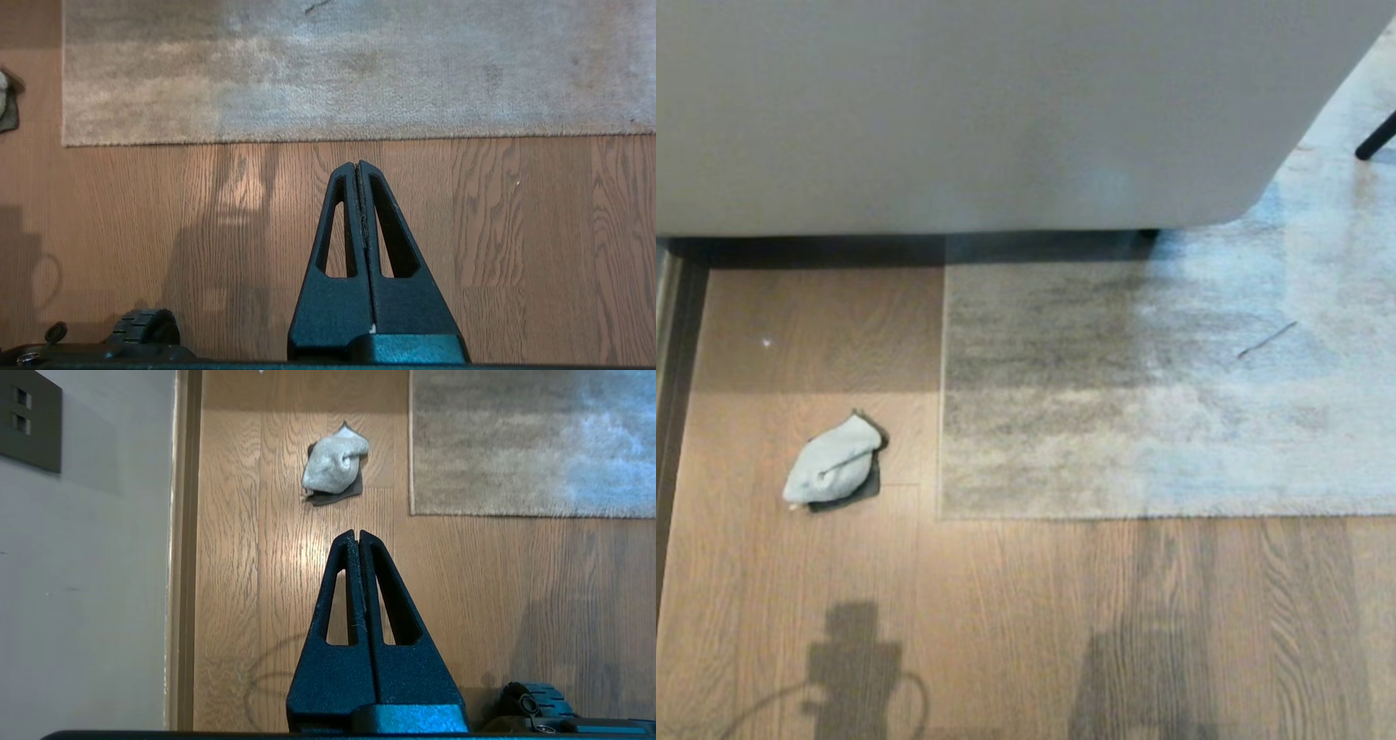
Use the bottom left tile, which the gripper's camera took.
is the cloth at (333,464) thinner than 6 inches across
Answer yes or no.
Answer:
Yes.
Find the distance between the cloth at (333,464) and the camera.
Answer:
20.8 inches.
